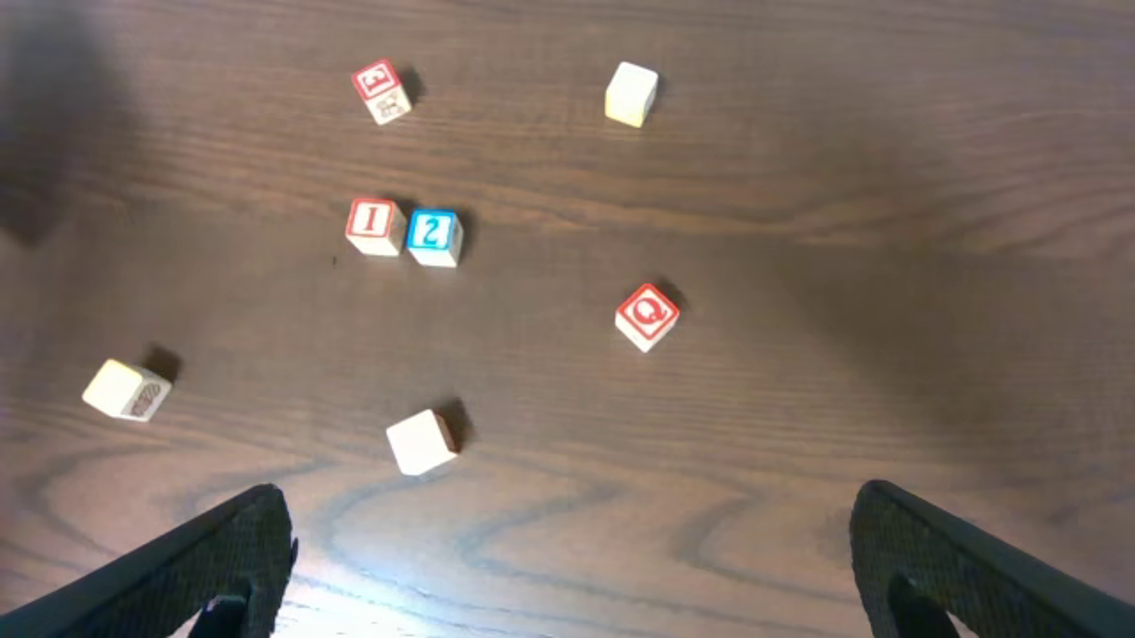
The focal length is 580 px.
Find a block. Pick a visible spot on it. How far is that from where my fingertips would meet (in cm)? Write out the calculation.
Where the fingertips would meet: at (560, 527), depth ≈ 9.5 cm
Block: at (648, 312), depth ≈ 37.3 cm
Forward = object depth − fingertip depth = 37.3 − 9.5 = 27.8 cm
Right of the fingertips ≈ 5.6 cm
Down from the fingertips ≈ -3.7 cm
Distance = √(forward² + right² + down²) = √(27.8² + 5.6² + (-3.7)²) = 28.6 cm
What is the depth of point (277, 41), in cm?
49.3
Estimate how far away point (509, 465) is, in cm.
37.9
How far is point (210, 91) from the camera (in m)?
0.48
